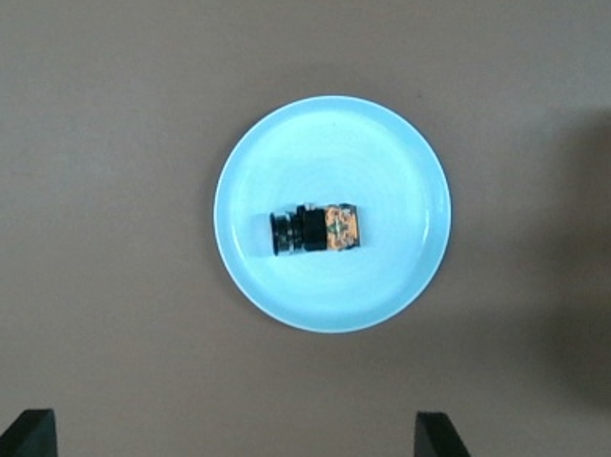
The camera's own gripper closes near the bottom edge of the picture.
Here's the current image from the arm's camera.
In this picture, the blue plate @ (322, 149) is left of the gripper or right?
right
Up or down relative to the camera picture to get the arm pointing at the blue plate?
up
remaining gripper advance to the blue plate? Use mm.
334
